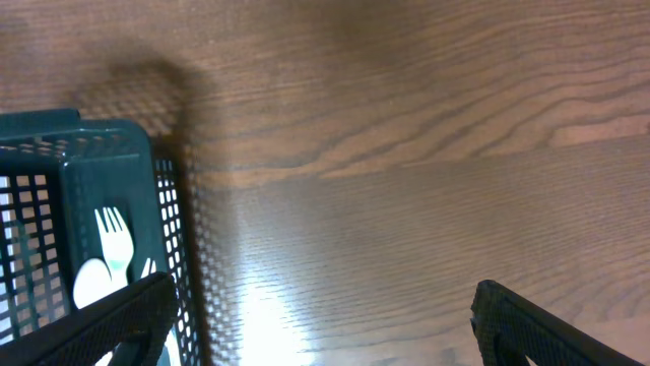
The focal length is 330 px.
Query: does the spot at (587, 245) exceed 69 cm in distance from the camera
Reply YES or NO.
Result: NO
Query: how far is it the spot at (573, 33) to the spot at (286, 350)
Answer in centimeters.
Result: 40 cm
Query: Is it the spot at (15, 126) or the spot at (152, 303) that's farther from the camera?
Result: the spot at (15, 126)
